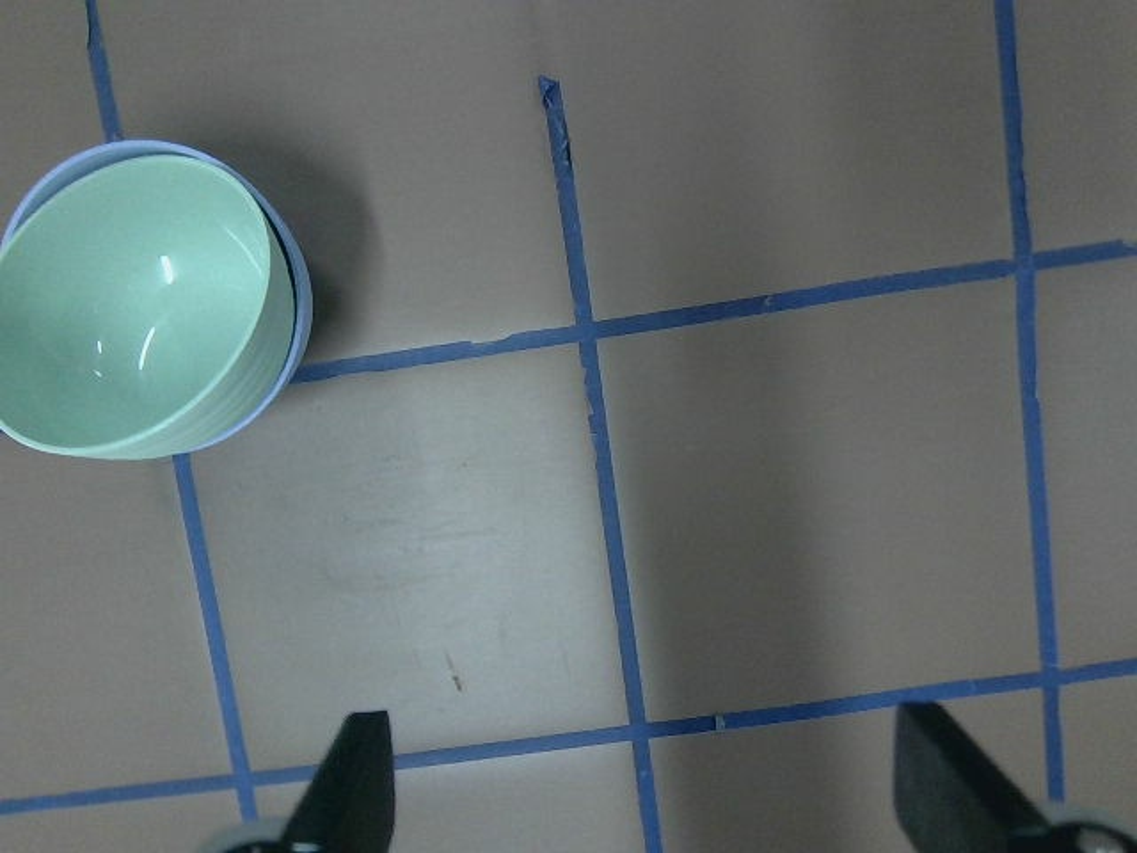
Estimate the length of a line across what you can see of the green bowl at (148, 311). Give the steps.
Actual size ≈ 14.3 cm
Opposite edges: (147, 157), (147, 457)
Apparent size = 457 - 157 = 300 px
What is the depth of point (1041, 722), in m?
0.486
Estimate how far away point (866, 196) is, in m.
0.449
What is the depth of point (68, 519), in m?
0.481
